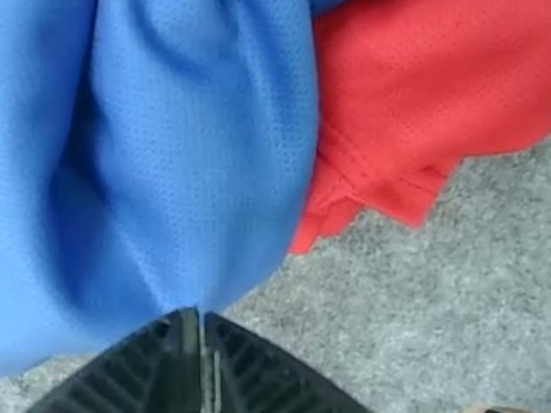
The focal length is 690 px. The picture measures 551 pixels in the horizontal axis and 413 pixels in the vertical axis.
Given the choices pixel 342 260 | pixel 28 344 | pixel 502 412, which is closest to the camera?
pixel 28 344

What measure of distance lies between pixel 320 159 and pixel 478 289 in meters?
0.08

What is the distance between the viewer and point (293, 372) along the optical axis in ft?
0.36

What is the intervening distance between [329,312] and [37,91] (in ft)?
0.42

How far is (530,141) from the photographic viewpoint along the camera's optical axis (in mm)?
167

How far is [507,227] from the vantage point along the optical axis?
0.694ft

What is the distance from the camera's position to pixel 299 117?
143 mm

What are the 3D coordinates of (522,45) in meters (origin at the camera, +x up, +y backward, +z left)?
(0.035, -0.154, -0.053)

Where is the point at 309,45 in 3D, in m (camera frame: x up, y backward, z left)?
(0.032, -0.139, -0.007)

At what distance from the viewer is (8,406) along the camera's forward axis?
0.23 metres

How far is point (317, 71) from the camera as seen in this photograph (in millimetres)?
157

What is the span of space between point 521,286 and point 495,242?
0.02 meters

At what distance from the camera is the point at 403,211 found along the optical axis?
0.654 ft

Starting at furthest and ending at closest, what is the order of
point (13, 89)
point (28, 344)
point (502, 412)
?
point (502, 412), point (28, 344), point (13, 89)

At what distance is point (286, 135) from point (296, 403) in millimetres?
61

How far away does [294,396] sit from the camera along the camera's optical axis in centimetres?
10.4

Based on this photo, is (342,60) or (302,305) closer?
(342,60)

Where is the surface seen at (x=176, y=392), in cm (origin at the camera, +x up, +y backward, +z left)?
(-3.1, -11.5, 1.7)

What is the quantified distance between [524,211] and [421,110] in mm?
70

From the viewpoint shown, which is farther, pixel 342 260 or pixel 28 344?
pixel 342 260

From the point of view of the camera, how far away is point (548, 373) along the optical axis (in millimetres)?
228

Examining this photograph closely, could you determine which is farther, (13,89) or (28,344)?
(28,344)

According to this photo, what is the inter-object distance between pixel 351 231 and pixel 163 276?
8.1 centimetres
